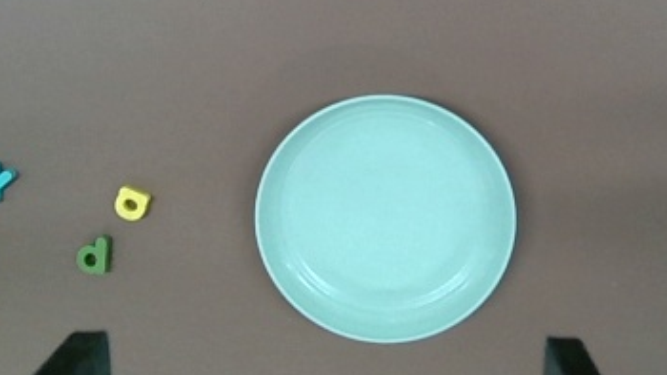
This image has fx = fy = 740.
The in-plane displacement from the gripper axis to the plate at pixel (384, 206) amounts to 16 mm right and 84 mm down.
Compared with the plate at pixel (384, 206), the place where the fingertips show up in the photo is lower.
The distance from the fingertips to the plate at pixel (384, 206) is 419 mm.
